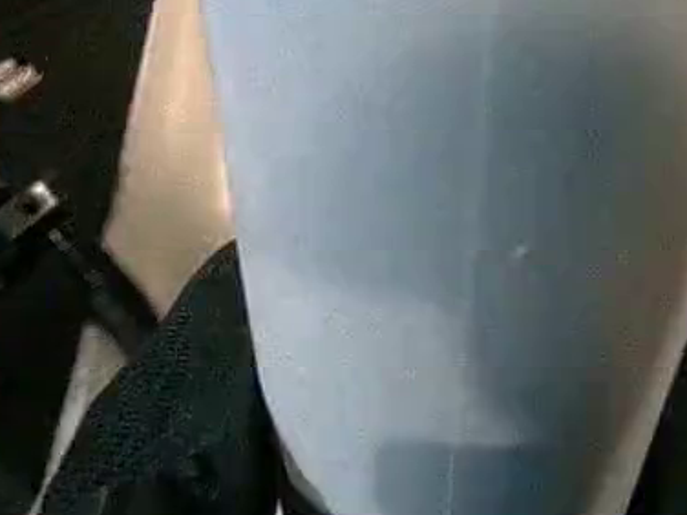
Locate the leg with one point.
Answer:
(510,119)

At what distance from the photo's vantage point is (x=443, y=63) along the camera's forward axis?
0.045 m

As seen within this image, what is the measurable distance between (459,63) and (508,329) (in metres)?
0.022

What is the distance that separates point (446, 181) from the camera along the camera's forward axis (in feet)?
0.163

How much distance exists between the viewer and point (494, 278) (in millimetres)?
54

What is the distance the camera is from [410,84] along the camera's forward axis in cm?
4.7

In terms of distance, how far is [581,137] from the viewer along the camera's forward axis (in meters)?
0.047

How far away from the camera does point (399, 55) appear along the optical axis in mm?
46

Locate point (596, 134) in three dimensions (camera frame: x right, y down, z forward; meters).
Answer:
(0.017, -0.008, 0.047)

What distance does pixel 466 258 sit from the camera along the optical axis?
5.3cm

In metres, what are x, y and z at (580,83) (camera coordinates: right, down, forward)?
(0.015, -0.011, 0.045)

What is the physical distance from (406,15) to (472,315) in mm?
24

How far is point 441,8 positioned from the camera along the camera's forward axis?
4.3cm
